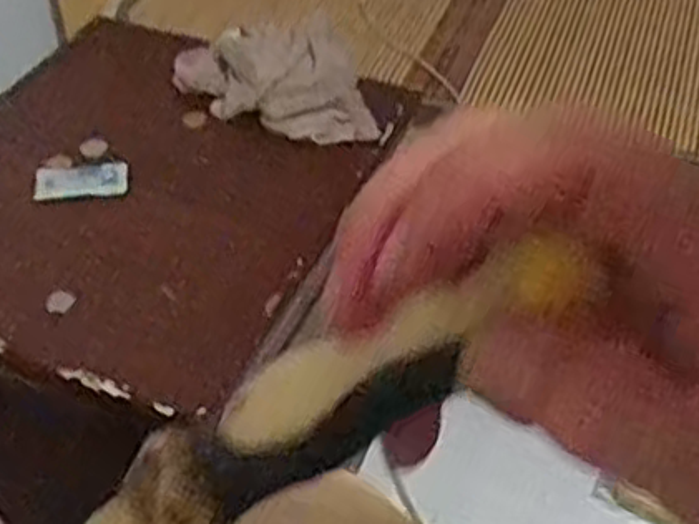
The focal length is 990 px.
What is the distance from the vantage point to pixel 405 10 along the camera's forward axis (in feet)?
4.016

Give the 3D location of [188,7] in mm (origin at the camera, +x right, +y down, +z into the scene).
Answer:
(-219, -347, 1349)

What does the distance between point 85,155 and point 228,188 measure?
11.8 cm

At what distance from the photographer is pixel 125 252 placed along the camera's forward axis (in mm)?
693

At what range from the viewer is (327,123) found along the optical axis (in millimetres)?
767

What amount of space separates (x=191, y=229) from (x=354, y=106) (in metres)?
0.163

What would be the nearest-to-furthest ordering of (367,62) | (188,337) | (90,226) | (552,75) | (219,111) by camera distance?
1. (188,337)
2. (90,226)
3. (219,111)
4. (367,62)
5. (552,75)

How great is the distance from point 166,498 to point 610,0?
1050mm

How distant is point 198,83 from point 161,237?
0.531 ft

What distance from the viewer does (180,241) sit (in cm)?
70.5

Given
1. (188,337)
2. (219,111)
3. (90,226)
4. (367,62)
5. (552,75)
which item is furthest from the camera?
(552,75)

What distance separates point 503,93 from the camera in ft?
4.326

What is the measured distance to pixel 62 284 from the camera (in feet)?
2.220

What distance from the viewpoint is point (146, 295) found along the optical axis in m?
0.672

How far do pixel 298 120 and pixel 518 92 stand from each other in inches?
24.01

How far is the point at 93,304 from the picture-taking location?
0.665m

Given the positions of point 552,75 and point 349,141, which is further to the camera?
point 552,75

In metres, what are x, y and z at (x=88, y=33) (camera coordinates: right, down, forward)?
(-0.224, -0.196, 0.850)

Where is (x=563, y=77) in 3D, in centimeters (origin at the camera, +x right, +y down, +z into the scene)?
(27.0, -23.3, 124.9)

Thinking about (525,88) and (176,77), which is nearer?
(176,77)

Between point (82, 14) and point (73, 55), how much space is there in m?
0.299

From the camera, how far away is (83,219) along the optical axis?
2.338 ft

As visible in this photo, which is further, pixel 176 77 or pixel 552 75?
pixel 552 75
